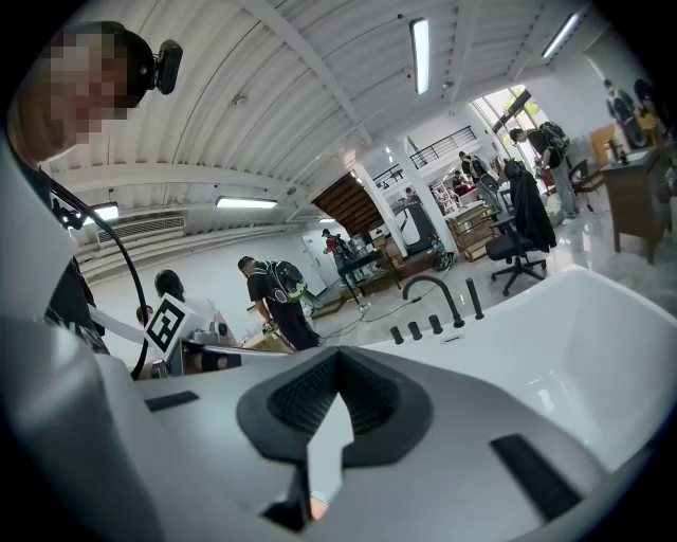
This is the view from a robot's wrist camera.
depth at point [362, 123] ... 1.83 m
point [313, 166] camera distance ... 2.66 m
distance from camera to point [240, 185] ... 2.01 m
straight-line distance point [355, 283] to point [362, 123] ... 2.87 m
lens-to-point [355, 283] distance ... 3.39 m
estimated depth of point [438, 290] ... 1.98 m
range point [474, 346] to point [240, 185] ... 2.96 m
